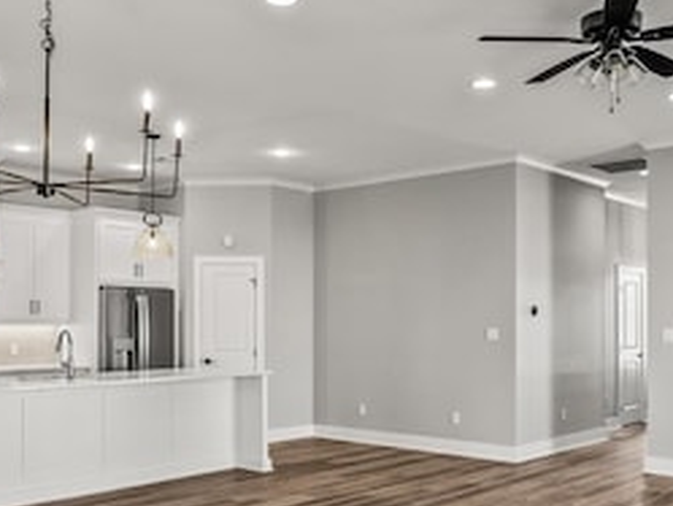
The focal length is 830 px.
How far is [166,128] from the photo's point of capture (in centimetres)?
672

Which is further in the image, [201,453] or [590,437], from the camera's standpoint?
[590,437]

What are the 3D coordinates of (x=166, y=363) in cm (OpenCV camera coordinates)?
(-180, 120, 878)

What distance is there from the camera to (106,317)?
27.7ft

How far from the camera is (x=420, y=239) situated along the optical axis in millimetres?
8528

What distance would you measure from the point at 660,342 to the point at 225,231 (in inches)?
178

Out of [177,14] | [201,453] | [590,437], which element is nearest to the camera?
[177,14]

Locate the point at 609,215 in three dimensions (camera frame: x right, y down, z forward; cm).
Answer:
(324, -42, 985)

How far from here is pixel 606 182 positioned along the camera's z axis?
29.9ft

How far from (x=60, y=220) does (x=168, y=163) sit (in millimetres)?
1201

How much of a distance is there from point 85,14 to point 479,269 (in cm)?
473

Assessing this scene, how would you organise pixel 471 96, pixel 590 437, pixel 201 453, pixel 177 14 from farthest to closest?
pixel 590 437
pixel 201 453
pixel 471 96
pixel 177 14

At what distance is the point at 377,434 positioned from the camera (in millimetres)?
8673

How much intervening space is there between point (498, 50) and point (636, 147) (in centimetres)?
315

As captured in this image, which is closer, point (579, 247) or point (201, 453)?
point (201, 453)

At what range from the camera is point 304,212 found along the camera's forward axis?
30.8 ft

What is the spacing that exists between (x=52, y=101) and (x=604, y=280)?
6214 mm

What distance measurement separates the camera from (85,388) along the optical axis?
19.7ft

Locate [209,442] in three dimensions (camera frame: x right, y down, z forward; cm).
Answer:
(-107, 161, 691)

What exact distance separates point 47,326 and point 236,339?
75.0 inches

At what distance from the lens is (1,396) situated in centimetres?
554

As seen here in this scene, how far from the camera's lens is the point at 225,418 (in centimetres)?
708
